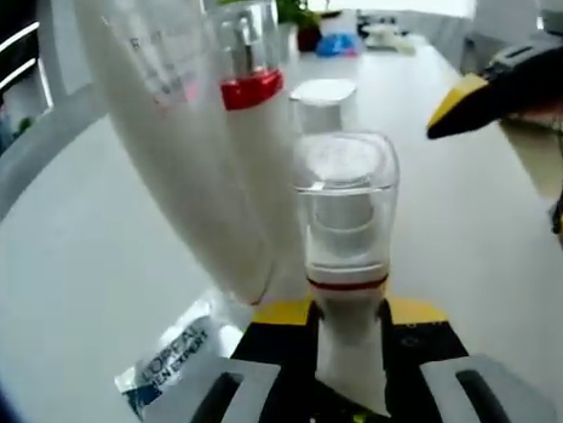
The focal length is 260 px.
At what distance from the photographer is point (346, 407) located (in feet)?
0.350

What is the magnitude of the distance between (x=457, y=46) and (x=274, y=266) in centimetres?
233.1

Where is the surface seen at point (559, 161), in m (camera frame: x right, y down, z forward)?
(2.018, -0.324, 1.017)

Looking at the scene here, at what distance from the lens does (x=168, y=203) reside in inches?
3.20

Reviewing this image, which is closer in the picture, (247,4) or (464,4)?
(247,4)

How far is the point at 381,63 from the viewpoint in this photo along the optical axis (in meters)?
0.577

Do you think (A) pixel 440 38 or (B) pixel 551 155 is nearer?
(B) pixel 551 155

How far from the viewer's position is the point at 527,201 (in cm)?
16.7

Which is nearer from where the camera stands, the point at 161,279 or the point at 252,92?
the point at 252,92

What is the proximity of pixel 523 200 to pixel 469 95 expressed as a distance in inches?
6.56

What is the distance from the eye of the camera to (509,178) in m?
0.195

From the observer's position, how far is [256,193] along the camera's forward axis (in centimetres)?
11.9

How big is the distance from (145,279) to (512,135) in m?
2.325

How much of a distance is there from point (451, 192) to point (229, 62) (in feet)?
0.715

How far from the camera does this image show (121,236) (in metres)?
0.248

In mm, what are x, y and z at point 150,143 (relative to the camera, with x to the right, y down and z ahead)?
(-39, -18, 67)

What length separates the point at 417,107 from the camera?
346 mm
